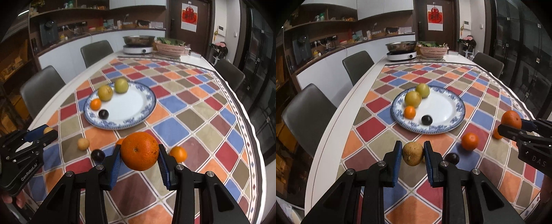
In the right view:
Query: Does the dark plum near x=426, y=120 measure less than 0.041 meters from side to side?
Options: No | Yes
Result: Yes
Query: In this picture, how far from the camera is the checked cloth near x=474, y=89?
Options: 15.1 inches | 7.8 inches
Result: 15.1 inches
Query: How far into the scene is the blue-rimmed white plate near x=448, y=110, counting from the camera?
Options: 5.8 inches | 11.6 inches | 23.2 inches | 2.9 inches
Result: 11.6 inches
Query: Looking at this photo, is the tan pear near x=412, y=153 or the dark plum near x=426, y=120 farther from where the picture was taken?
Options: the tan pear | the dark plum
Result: the dark plum
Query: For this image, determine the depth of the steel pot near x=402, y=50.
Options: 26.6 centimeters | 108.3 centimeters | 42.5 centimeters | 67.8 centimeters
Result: 67.8 centimeters
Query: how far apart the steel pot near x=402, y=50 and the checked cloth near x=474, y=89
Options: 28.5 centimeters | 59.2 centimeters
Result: 59.2 centimeters
